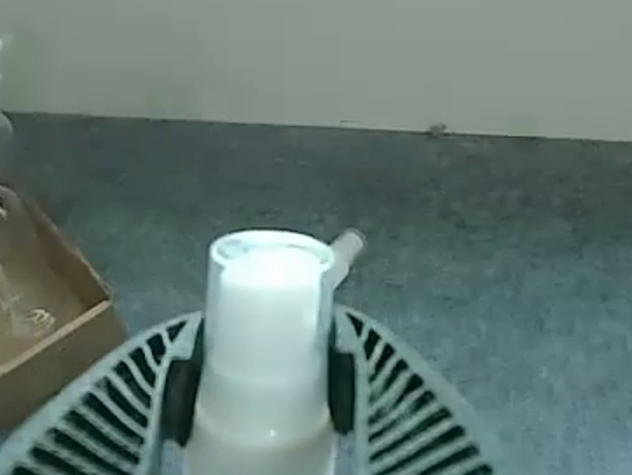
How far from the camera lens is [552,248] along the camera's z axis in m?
0.463

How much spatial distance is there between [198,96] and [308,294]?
473 millimetres

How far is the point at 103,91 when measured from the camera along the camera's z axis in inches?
22.77

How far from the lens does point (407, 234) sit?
47.6cm

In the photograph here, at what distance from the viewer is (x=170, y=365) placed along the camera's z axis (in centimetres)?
11.6

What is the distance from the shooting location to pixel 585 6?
1.557 feet

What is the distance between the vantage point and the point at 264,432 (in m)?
0.119

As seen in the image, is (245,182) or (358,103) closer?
(245,182)

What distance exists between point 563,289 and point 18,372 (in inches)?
11.47

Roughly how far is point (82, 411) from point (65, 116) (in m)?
0.503

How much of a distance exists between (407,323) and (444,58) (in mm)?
190

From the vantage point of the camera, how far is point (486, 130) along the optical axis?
556 mm

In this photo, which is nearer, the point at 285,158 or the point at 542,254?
the point at 542,254

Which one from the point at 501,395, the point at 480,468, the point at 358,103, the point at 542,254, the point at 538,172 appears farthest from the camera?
the point at 358,103

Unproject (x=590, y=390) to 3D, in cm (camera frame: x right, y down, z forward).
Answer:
(13.7, 7.6, 40.2)

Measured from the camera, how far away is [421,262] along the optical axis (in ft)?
1.511

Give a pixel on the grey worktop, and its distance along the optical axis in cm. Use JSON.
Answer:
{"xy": [599, 301], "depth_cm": 43.8}

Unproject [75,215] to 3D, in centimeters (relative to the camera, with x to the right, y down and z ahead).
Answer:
(-15.3, -1.4, 50.0)
